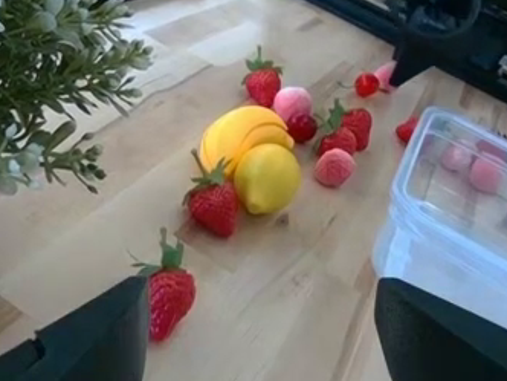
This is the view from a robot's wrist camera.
In this image, the depth of the red strawberry at pixel (301, 124) is roughly 412 millimeters.
The sideways correction needed to align the end effector with the yellow lemon at pixel (268, 170) is 20 millimeters right.
Lining my fingers up with the red strawberry at pixel (301, 124) takes a sideways move of 57 millimeters right.
The remaining forward travel before the fingers are even with the yellow lemon at pixel (268, 170) is 208 millimeters.
